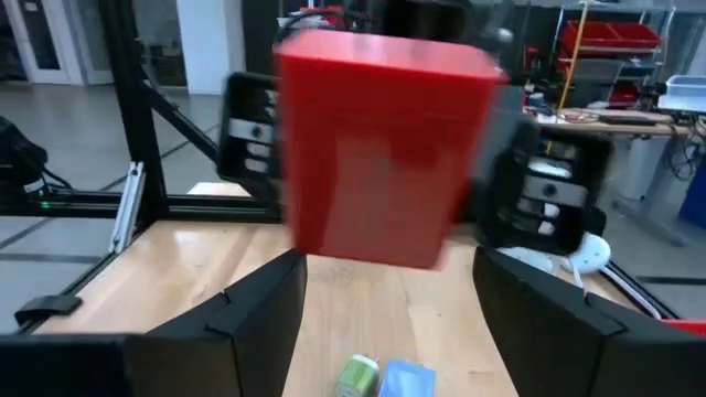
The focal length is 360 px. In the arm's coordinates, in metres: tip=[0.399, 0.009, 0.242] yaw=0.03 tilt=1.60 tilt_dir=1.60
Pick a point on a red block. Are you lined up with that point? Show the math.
Red block: pixel (386, 97)
Where the gripper would land if lowered vertically: below the picture
Offset right in the picture ≈ -0.005 m
Offset up in the picture ≈ -0.020 m (as if seen from straight overhead; perspective puts the point's pixel above the landing spot)
Picture right, in the arm's axes = (cos(yaw), sin(yaw)) = (cos(0.03), sin(0.03)) = (1.000, 0.030)
Picture up, in the arm's axes = (-sin(yaw), cos(yaw)) = (-0.030, 1.000)
Move = offset right * picture right + offset up * picture up = -0.005 * (1.000, 0.030) + (-0.020) * (-0.030, 1.000) = (-0.004, -0.020) m
New position = tip + move = (0.399, 0.009) + (-0.004, -0.020) = (0.395, -0.011) m
Distance to move = sqrt((-0.004)^2 + (-0.020)^2) = 0.02040 m
Lined up (within 0.02 m)? 0.02040 >= 0.02, so no
